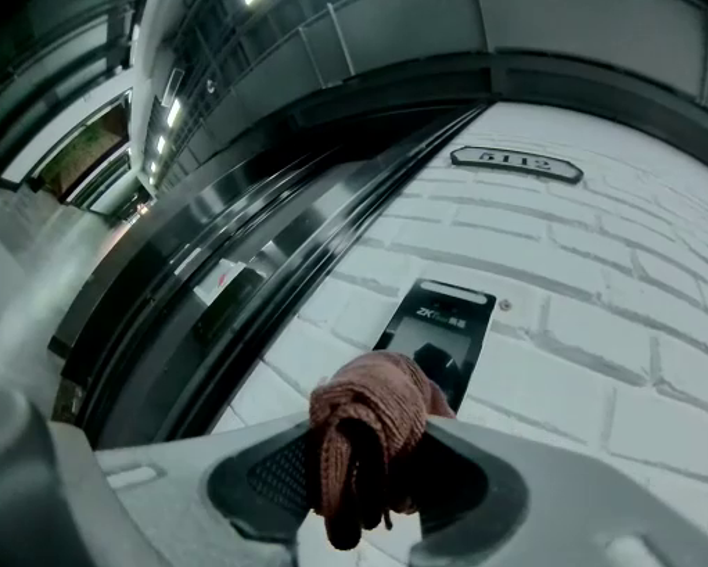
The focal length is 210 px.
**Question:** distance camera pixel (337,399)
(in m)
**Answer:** In camera coordinates, pixel (337,399) has a depth of 0.07 m.

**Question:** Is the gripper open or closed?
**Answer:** Partly open, with cloth between its jaws.

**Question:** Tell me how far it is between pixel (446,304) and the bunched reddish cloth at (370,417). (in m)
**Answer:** A straight line from pixel (446,304) to the bunched reddish cloth at (370,417) would be 0.12 m long.

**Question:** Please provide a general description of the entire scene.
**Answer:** A gripper holds a bunched, reddish-brown cloth in front of a white brick wall bearing a dark wall-mounted device and a plaque numbered 5112. To the left are a dark-framed doorway and a long corridor lit by overhead lights. The view is strongly curved by a wide-angle lens.

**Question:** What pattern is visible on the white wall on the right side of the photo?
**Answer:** A brick pattern.

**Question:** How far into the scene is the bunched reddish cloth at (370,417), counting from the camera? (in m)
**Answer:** The distance between the lens and the bunched reddish cloth at (370,417) is 0.07 m.

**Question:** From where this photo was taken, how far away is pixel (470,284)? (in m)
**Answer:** Along the camera's viewing axis, pixel (470,284) is 0.19 m out.

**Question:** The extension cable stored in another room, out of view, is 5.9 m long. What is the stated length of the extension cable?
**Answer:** The extension cable is stated to be 5.9 m long.

